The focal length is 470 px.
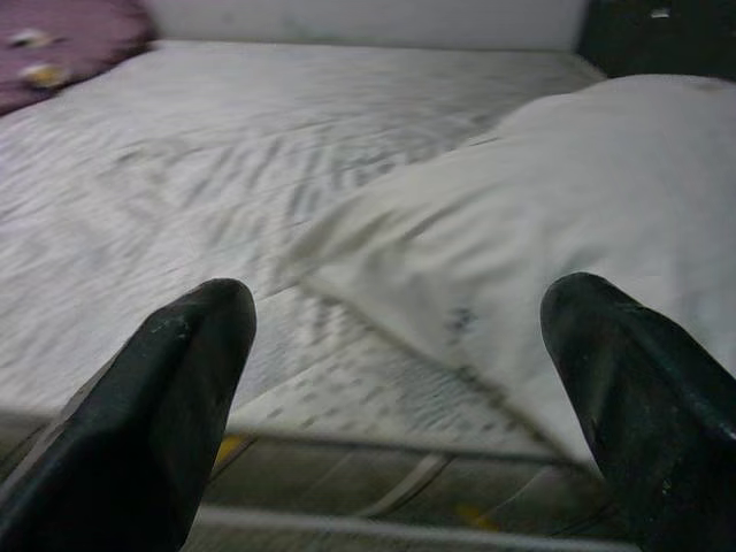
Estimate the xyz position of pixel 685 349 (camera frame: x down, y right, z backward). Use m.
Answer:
(0.011, 0.046, -0.068)

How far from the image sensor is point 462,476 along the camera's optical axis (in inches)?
13.43

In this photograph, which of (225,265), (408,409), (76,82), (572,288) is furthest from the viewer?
(76,82)

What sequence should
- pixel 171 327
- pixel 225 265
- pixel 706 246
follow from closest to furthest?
pixel 171 327 → pixel 706 246 → pixel 225 265

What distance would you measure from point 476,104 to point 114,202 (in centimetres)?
71.6

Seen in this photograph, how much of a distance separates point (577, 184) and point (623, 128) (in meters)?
0.107

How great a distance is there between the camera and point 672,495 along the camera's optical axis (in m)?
0.063

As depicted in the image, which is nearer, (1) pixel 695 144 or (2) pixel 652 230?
(2) pixel 652 230

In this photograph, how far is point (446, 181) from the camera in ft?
1.249

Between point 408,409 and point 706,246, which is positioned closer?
point 706,246

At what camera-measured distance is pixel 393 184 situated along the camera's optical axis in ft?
1.332

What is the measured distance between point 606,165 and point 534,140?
0.068 m

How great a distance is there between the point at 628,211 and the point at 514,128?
17.3 centimetres

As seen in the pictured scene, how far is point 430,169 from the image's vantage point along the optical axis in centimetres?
40.1

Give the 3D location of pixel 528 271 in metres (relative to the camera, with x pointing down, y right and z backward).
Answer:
(-0.002, 0.105, -0.314)

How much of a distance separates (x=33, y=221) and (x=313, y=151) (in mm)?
397

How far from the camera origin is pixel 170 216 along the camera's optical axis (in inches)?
23.33

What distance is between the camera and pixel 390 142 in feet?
2.653

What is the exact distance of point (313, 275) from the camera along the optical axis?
46.8cm

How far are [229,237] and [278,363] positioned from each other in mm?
217

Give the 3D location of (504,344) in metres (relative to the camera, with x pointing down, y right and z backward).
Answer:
(0.047, 0.091, -0.321)

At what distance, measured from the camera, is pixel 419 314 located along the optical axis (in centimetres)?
37.7

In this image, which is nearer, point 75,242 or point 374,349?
point 374,349
